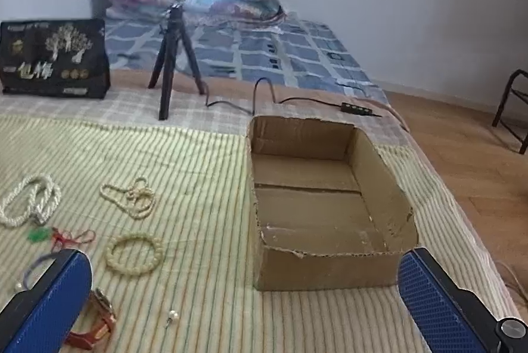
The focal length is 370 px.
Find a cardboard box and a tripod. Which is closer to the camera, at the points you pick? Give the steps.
Cardboard box: pixel (333, 212), depth ≈ 44.5 cm
Tripod: pixel (174, 34), depth ≈ 61.6 cm
Compare the depths: 44.5 < 61.6
Answer: cardboard box
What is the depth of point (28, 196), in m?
0.395
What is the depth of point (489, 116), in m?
1.871
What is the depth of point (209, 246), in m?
0.376
